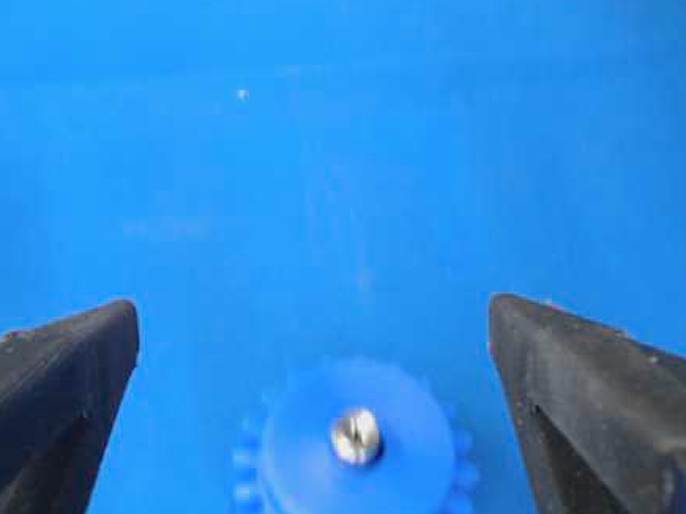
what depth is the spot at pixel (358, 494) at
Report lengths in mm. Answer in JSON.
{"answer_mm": 246}
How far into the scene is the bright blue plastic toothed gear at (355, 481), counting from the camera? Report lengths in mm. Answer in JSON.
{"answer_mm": 247}
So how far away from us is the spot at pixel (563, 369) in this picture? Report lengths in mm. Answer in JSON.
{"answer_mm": 129}
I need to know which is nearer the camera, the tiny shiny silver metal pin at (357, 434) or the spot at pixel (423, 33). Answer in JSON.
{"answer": "tiny shiny silver metal pin at (357, 434)"}
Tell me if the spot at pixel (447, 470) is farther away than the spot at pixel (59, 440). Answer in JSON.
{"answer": true}
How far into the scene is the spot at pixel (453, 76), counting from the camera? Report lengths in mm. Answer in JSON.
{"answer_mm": 375}
